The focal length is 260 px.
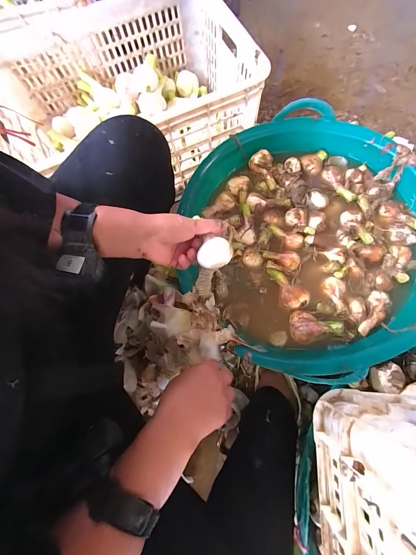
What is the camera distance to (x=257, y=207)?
58.9cm

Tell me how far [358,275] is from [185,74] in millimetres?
712

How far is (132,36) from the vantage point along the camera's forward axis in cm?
60.4

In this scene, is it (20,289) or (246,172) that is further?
(246,172)

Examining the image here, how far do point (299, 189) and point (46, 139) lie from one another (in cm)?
69.7

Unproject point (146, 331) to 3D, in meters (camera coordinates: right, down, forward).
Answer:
(-0.118, 0.102, 0.528)

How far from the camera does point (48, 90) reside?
647mm

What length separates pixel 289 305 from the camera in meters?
0.541

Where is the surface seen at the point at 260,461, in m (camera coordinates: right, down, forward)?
(0.078, 0.269, 0.416)

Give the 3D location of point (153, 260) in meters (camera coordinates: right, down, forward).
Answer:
(-0.074, -0.026, 0.359)

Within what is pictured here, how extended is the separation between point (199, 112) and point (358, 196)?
39.2 cm

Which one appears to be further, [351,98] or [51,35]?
[351,98]

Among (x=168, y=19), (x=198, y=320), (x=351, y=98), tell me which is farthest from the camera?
(x=351, y=98)

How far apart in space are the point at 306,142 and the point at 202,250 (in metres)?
0.439

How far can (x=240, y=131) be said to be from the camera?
570mm

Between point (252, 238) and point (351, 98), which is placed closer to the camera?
point (252, 238)

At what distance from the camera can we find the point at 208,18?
58.1 centimetres

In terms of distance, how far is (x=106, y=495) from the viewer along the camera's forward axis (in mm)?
268

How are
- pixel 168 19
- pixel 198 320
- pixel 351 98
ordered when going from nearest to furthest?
pixel 198 320 < pixel 168 19 < pixel 351 98

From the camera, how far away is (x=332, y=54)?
800mm

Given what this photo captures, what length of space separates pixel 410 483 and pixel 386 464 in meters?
0.033

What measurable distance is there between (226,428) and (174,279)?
1.129 ft

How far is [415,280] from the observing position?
0.525 metres
